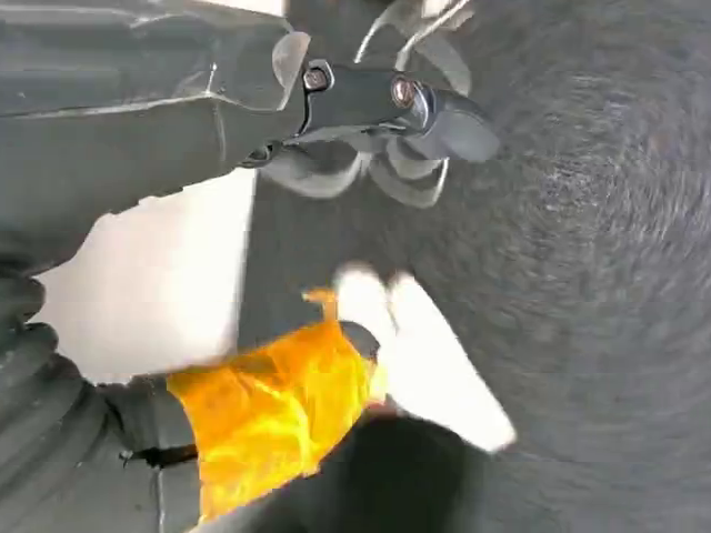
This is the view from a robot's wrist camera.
As for point (x=376, y=418) and point (x=239, y=234), the farther away is point (x=239, y=234).
The photo places point (x=599, y=70) at a depth of 22.9 in.
Seen from the camera, point (x=152, y=275) lies at a depth of 36.6 in.
The distance between the lens and point (x=233, y=245) is 41.2 in.
Relative to the camera, point (x=357, y=279) sits at a depth of 30.5 in.
From the viewpoint of this photo, point (x=440, y=291) is 29.3 in away.
The segment joining point (x=357, y=279) and point (x=239, y=234) has a length of 15.4 in.
